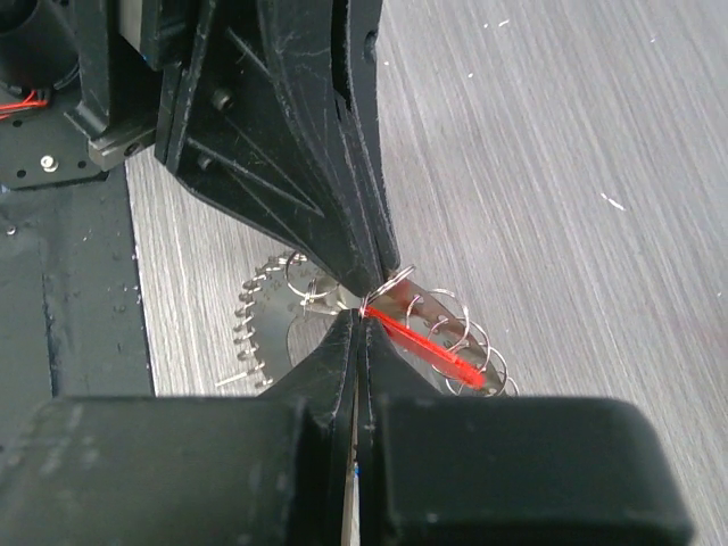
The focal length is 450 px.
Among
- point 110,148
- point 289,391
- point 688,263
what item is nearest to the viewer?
point 289,391

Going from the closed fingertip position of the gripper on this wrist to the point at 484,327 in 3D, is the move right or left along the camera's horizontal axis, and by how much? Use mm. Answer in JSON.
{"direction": "right", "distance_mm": 90}

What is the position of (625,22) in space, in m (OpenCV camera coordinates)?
(0.242, -0.234, 0.412)

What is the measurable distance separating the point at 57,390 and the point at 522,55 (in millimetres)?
444

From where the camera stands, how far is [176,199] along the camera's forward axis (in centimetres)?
32.4

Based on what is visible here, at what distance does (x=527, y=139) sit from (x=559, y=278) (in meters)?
0.119

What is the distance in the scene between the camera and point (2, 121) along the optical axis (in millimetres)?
318

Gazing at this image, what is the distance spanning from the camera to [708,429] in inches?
12.95

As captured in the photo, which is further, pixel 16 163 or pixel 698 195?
pixel 698 195

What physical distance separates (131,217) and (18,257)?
0.250ft

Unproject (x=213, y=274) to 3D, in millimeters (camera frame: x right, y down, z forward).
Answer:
(-108, 2, 314)

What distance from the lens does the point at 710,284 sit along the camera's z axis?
35.8 centimetres

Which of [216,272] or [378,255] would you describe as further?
[216,272]

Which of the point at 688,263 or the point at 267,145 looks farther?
the point at 688,263

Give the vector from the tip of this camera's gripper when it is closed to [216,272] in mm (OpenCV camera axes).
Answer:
(-103, -18, 166)

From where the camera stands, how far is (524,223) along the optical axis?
13.84 inches

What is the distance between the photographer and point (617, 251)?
355mm

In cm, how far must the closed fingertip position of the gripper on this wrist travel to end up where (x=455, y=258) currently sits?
20.3

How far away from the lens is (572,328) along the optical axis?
0.336 meters

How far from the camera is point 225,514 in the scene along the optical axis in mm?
29

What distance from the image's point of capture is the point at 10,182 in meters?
0.307

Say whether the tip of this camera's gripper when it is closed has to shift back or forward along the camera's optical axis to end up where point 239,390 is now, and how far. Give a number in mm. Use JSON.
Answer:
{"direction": "forward", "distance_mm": 149}

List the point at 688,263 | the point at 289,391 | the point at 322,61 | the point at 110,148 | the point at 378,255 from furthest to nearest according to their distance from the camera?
1. the point at 688,263
2. the point at 378,255
3. the point at 110,148
4. the point at 322,61
5. the point at 289,391

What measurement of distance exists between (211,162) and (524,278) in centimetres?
26.2

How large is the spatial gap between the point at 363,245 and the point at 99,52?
0.087 meters

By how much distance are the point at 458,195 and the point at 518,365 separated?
13.7 centimetres

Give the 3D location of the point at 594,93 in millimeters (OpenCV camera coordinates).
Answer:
(201, -157, 389)
